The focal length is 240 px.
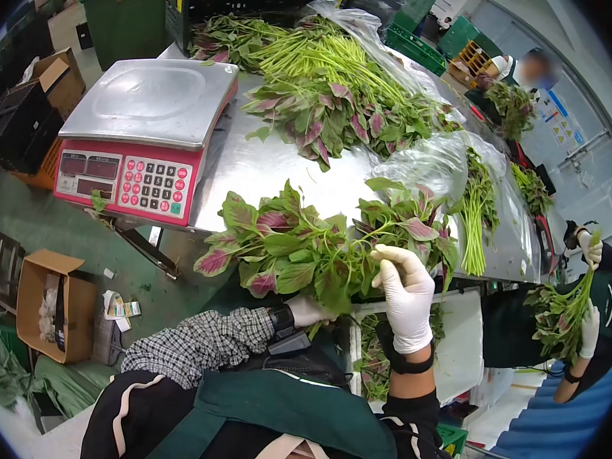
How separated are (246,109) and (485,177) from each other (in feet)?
2.213

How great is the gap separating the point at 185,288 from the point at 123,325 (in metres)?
0.421

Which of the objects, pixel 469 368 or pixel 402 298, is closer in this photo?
pixel 402 298

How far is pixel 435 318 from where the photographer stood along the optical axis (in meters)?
0.920

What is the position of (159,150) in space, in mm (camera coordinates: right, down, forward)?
(-206, -113, 271)

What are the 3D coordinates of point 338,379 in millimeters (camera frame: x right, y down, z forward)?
(56, 250, 330)

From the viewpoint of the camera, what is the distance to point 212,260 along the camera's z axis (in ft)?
1.081

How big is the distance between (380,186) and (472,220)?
391 millimetres

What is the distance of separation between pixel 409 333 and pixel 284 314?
197 millimetres

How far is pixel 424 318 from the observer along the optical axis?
0.779 ft

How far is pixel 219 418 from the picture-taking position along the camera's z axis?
0.489 feet

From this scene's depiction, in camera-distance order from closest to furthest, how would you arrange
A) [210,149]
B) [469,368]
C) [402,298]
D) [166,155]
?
[402,298], [166,155], [210,149], [469,368]

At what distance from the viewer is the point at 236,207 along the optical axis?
0.317 m

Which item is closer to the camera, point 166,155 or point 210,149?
point 166,155

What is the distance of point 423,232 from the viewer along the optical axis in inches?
11.89

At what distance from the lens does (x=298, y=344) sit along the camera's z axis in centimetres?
34.3

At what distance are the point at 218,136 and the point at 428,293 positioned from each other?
0.442 meters

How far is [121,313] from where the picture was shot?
0.862 metres

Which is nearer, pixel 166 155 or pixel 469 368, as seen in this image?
pixel 166 155

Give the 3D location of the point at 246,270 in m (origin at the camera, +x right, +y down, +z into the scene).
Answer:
(-0.090, 0.063, 0.347)

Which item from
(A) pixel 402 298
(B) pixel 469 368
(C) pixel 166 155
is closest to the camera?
(A) pixel 402 298

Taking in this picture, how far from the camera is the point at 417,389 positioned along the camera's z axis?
0.245 m

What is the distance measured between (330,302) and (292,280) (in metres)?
0.066
